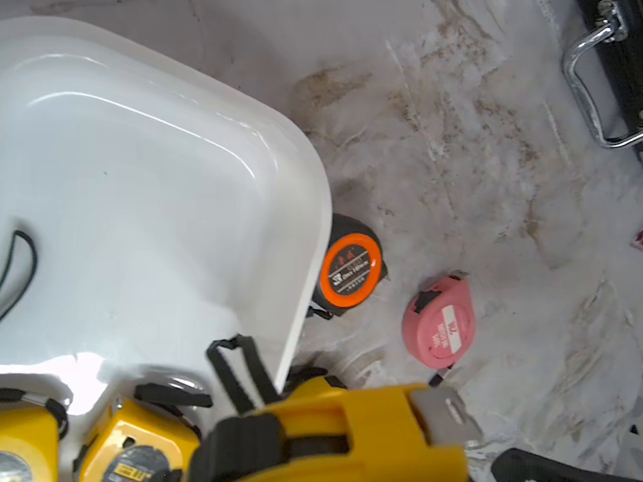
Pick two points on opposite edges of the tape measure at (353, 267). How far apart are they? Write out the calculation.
True size ≈ 5.4 cm
Endpoints: (342, 314), (365, 224)
Size in the image = √((365 - 342)² + (314 - 224)²) = 93 px
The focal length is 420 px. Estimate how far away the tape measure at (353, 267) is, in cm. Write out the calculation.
Distance from the camera = focal length × true size / size in the image = 420 × 5.4 / 93 = 24.4 cm
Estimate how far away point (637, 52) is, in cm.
32.3
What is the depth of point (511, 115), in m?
0.33
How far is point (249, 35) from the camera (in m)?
0.24
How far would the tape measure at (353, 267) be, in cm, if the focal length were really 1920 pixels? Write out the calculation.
Distance from the camera = focal length × true size / size in the image = 1920 × 5.4 / 93 = 111.5 cm
